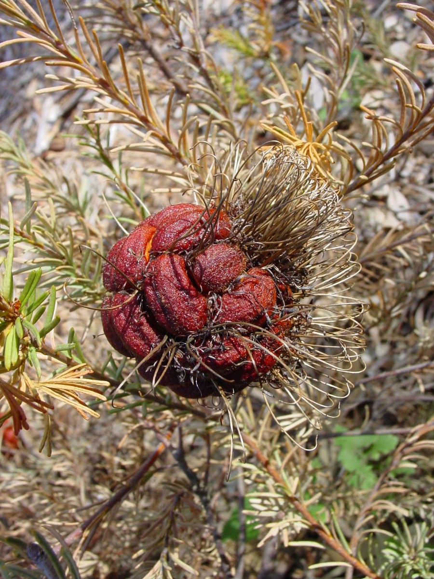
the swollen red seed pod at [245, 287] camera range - 180 mm
